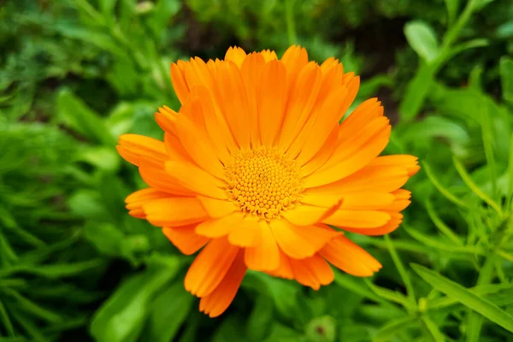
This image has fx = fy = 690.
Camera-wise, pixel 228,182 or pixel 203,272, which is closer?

pixel 203,272

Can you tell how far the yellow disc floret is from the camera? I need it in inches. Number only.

6.0

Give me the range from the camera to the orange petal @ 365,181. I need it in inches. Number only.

5.2

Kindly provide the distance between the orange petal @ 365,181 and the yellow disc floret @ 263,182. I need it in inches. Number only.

1.1

